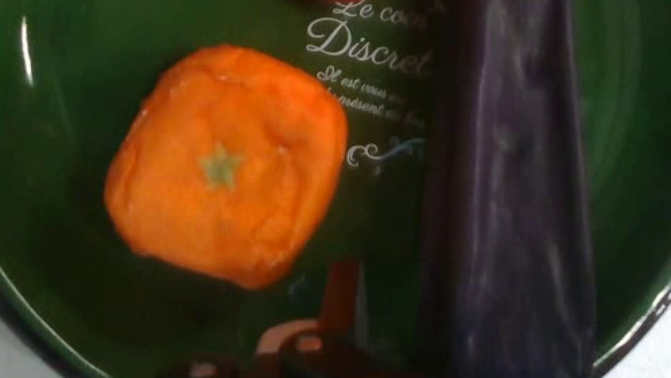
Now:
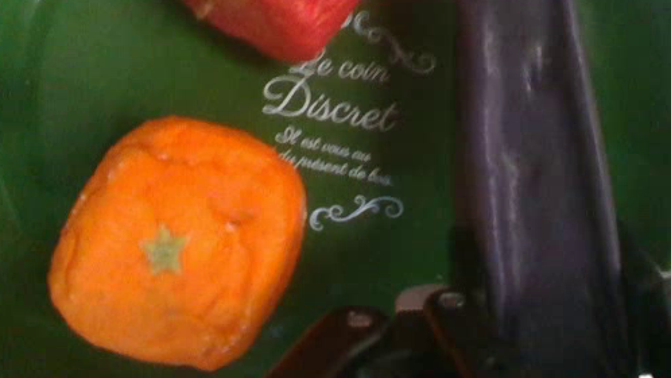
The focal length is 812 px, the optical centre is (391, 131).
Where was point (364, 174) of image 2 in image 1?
[400, 116]
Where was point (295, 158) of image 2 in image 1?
[336, 96]
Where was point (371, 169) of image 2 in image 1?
[406, 112]
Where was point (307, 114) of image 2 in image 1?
[348, 54]
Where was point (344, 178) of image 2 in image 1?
[380, 119]
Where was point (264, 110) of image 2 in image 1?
[308, 47]
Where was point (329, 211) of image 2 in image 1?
[365, 148]
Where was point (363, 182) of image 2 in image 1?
[398, 124]
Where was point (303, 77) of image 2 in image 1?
[346, 19]
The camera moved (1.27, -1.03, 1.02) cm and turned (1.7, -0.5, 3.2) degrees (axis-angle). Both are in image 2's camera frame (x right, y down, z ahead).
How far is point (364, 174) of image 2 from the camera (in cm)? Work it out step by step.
In image 1: (400, 116)
Lens distortion: small
Without the rotation = (400, 116) rotated by (-1.7, 0.5, -3.2) degrees = (407, 139)
Parallax in x = 407 − 364 = 43 px
Pixels from centre = 407 − 391 = 16 px
Depth = (focal length × move right − pixels from centre × move ahead) ÷ parallax = (812 × 1.27 − 16 × 1.02) ÷ 43 = (1031.24 − 16.32) ÷ 43 = 1014.92 ÷ 43 = 23.6 cm
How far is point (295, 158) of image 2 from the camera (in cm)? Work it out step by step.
In image 1: (336, 96)
Lens distortion: small
Without the rotation = (336, 96) rotated by (-1.7, 0.5, -3.2) degrees = (342, 123)
Parallax in x = 342 − 295 = 47 px
Pixels from centre = 342 − 391 = -49 px
Depth = (focal length × move right − pixels from centre × move ahead) ÷ parallax = (812 × 1.27 − (-49) × 1.02) ÷ 47 = (1031.24 − (-49.98)) ÷ 47 = 1081.22 ÷ 47 = 23.0 cm
